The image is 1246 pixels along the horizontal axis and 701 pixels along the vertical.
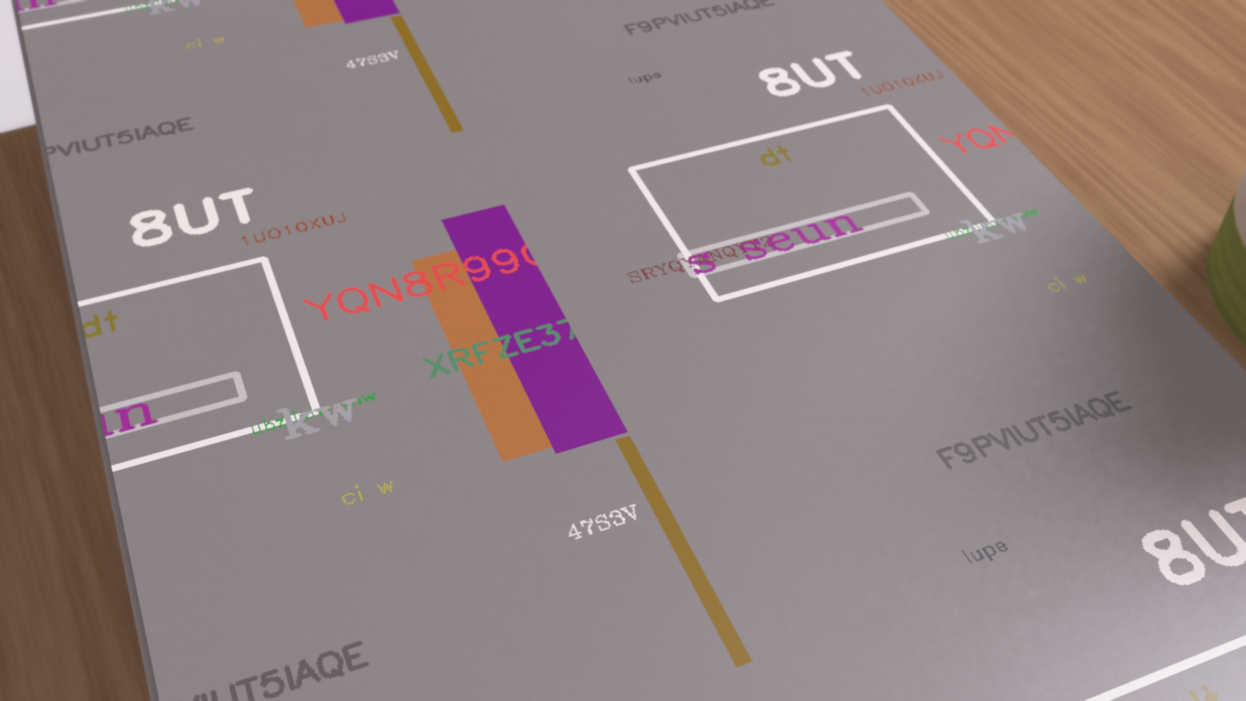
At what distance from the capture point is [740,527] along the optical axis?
16.9cm

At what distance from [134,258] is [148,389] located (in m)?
0.027

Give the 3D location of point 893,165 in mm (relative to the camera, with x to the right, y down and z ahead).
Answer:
(44, -30, 220)

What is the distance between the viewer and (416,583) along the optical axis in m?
0.163

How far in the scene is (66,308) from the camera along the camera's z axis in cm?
24.0

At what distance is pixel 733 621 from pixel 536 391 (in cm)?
4.3

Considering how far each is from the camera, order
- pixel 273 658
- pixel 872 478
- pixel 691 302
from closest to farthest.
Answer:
pixel 273 658 < pixel 872 478 < pixel 691 302

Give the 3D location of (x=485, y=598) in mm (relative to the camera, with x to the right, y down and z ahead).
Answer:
(-16, 29, 161)

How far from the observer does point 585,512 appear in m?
0.170

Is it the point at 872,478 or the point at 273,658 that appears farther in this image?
the point at 872,478

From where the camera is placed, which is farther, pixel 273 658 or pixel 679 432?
pixel 679 432

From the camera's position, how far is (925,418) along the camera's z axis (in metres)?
0.183

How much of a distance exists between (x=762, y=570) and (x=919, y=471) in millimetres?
27

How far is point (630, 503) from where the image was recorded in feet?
0.563

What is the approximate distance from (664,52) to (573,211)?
4.6 centimetres

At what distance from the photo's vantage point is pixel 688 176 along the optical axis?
217 millimetres

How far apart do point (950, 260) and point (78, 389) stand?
14.3cm

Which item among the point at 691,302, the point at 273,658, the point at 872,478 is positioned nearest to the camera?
the point at 273,658

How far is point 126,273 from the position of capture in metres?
0.198

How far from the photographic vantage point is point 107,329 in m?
0.190

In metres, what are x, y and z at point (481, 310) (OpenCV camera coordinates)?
(-0.020, -0.006, 0.195)

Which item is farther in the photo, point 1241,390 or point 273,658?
point 1241,390

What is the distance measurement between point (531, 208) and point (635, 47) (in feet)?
0.155
